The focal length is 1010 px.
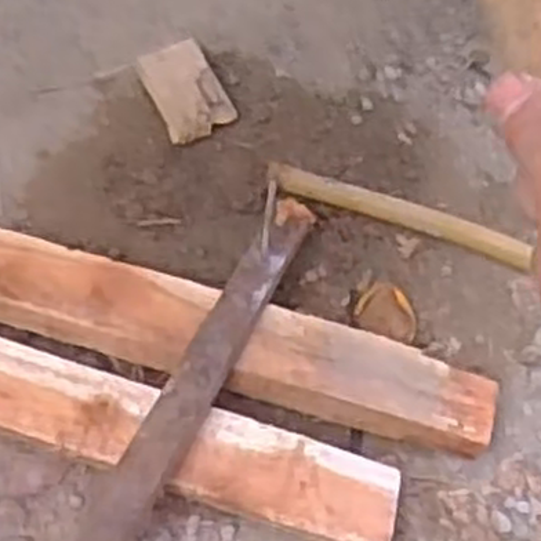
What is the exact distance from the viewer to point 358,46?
0.913 metres

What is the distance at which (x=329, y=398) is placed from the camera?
69.9cm

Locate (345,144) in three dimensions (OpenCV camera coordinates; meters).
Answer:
(0.064, -0.107, 0.857)

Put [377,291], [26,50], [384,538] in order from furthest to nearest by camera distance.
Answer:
[26,50], [377,291], [384,538]

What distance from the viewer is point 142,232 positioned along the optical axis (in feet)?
2.580

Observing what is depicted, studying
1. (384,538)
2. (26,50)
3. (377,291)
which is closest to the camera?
(384,538)

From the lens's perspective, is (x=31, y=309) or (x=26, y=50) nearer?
(x=31, y=309)

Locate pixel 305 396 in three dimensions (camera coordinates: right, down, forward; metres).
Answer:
(0.023, 0.085, 0.696)

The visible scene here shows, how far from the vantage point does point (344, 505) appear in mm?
661

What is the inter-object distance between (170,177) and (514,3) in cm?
50.5

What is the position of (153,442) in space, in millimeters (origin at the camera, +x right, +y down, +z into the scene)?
(-72, 106, 632)

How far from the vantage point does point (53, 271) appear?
710 millimetres

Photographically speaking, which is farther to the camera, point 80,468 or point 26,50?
point 26,50

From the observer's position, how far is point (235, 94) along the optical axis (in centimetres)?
86.1

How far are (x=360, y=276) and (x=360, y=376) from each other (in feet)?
0.354

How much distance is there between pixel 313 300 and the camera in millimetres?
770

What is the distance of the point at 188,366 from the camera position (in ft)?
2.174

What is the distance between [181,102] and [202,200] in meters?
0.090

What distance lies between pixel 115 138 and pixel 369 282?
0.789ft

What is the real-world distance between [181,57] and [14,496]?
0.383 metres

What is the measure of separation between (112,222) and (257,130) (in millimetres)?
152

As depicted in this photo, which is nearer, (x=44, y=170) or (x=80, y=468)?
(x=80, y=468)

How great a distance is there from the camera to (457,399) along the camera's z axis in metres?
0.704
